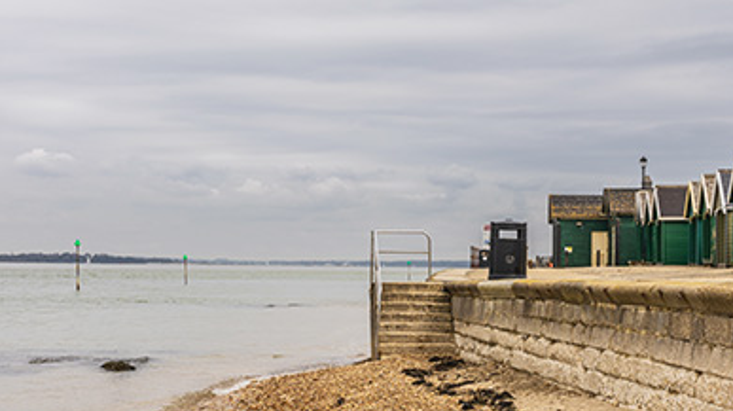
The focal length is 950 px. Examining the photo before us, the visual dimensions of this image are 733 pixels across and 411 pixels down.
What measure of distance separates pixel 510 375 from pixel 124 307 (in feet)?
151

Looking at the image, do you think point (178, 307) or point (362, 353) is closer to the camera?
point (362, 353)

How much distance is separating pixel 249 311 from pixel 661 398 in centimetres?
4523

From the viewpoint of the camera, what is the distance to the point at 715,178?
118 ft

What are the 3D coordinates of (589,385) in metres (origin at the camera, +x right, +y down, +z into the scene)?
(2.47, 1.99, 10.40)

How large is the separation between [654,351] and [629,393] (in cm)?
69

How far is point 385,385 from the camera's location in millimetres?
14328

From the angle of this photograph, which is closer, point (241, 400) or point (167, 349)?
point (241, 400)

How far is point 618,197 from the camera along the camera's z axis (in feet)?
163

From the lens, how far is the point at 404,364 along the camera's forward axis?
54.0 feet

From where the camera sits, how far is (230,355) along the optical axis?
27.2m

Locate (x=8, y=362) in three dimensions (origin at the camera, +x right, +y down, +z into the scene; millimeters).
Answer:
(-9529, 4199, 25543)

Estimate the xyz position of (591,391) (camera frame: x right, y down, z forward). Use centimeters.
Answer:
(248, 204, 1035)

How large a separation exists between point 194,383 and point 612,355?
12332 mm

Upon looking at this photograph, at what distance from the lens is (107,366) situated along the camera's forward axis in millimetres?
23539

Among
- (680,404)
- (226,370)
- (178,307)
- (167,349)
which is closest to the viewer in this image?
(680,404)

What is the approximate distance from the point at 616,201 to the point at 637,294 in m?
41.5

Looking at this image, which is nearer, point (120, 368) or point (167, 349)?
point (120, 368)

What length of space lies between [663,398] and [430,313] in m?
9.55

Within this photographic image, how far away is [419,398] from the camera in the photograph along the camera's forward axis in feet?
41.9

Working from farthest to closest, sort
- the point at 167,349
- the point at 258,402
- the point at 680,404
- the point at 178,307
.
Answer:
the point at 178,307, the point at 167,349, the point at 258,402, the point at 680,404

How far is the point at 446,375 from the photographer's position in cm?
1467

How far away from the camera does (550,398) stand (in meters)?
10.7
